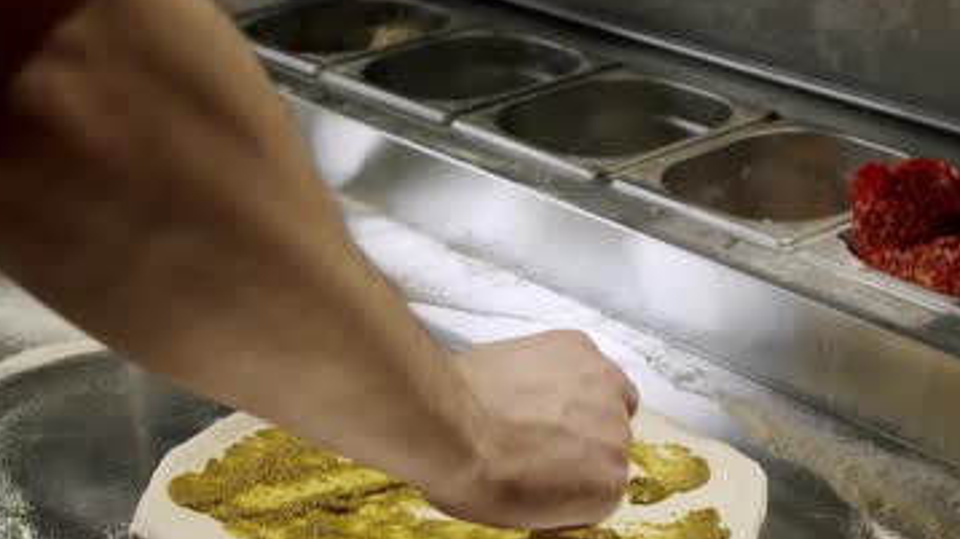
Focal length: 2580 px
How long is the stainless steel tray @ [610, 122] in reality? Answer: About 0.20 m
